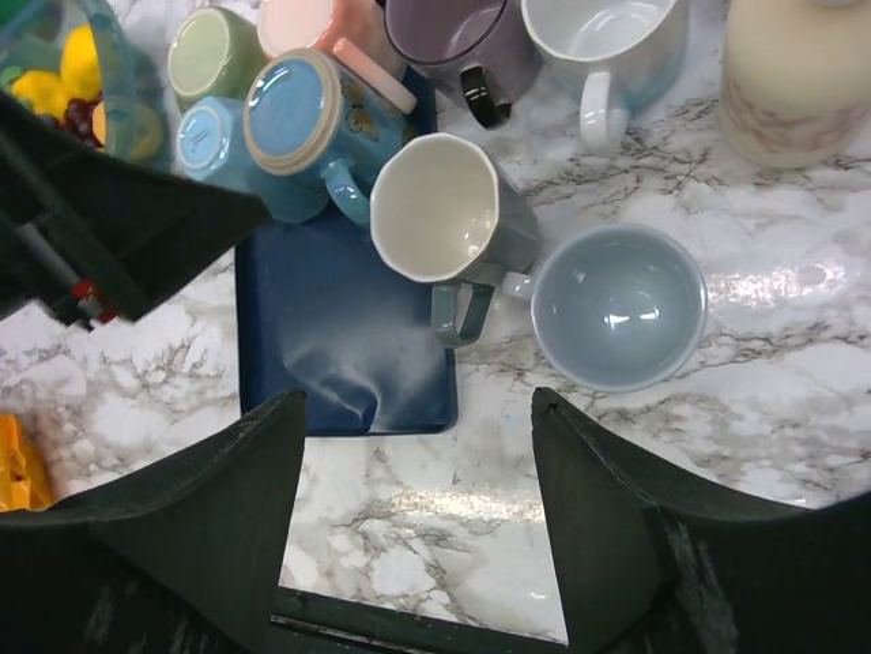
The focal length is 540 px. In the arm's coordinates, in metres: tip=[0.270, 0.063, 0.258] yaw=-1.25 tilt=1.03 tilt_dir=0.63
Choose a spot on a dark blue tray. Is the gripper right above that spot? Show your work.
Dark blue tray: pixel (334, 326)
Where the gripper would land: (591, 384)
Gap right in the picture ≈ -0.215 m
Gap up in the picture ≈ 0.050 m
Picture right, in the arm's axes = (cos(yaw), sin(yaw)) = (cos(-1.25), sin(-1.25)) = (0.315, -0.949)
Picture up, in the arm's axes = (-sin(yaw), cos(yaw)) = (0.949, 0.315)
Move = gap right · picture right + gap up · picture up = -0.215 · (0.315, -0.949) + 0.050 · (0.949, 0.315) = (-0.020, 0.220) m
Goal = tip + move = (0.270, 0.063) + (-0.020, 0.220) = (0.250, 0.283) m
Distance to move = √((-0.020)² + 0.220²) = 0.221 m
Lined up (within 0.02 m)? 0.221 ≥ 0.02, so no
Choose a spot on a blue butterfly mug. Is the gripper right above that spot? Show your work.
Blue butterfly mug: pixel (319, 128)
Where the gripper would land: (591, 384)
Gap right in the picture ≈ -0.138 m
Gap up in the picture ≈ 0.162 m
Picture right, in the arm's axes = (cos(yaw), sin(yaw)) = (cos(-1.25), sin(-1.25)) = (0.315, -0.949)
Picture up, in the arm's axes = (-sin(yaw), cos(yaw)) = (0.949, 0.315)
Move = gap right · picture right + gap up · picture up = -0.138 · (0.315, -0.949) + 0.162 · (0.949, 0.315) = (0.110, 0.182) m
Goal = tip + move = (0.270, 0.063) + (0.110, 0.182) = (0.380, 0.245) m
Distance to move = √(0.110² + 0.182²) = 0.213 m
Lined up (within 0.02 m)? 0.213 ≥ 0.02, so no
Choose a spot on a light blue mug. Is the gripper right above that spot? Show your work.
Light blue mug: pixel (212, 156)
Where the gripper would land: (591, 384)
Gap right in the picture ≈ -0.237 m
Gap up in the picture ≈ 0.165 m
Picture right, in the arm's axes = (cos(yaw), sin(yaw)) = (cos(-1.25), sin(-1.25)) = (0.315, -0.949)
Picture up, in the arm's axes = (-sin(yaw), cos(yaw)) = (0.949, 0.315)
Move = gap right · picture right + gap up · picture up = -0.237 · (0.315, -0.949) + 0.165 · (0.949, 0.315) = (0.082, 0.277) m
Goal = tip + move = (0.270, 0.063) + (0.082, 0.277) = (0.352, 0.340) m
Distance to move = √(0.082² + 0.277²) = 0.289 m
Lined up (within 0.02 m)? 0.289 ≥ 0.02, so no
